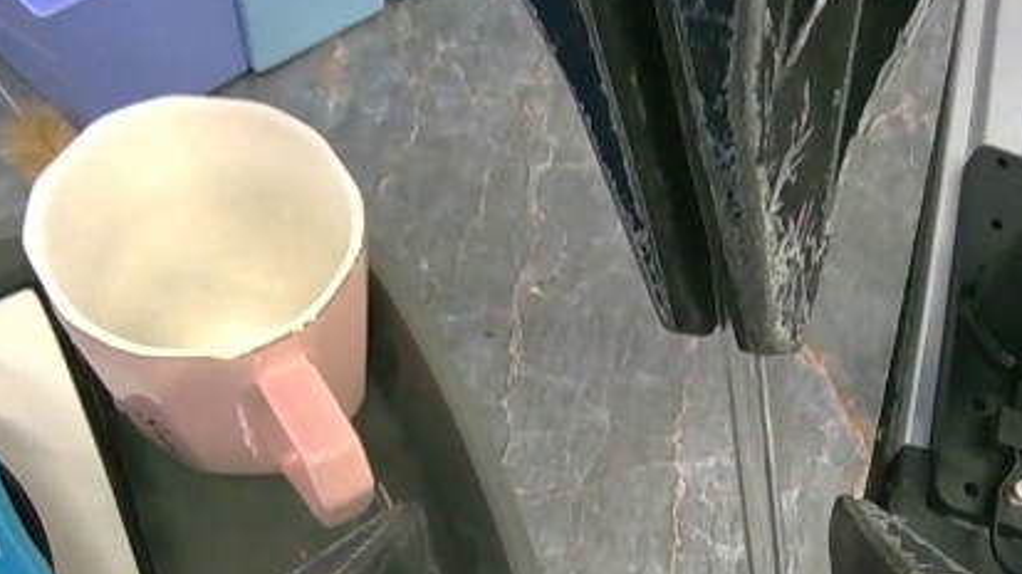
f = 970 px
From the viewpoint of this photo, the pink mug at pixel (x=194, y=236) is 30.1 centimeters away.
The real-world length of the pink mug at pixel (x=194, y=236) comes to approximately 10.9 centimeters.
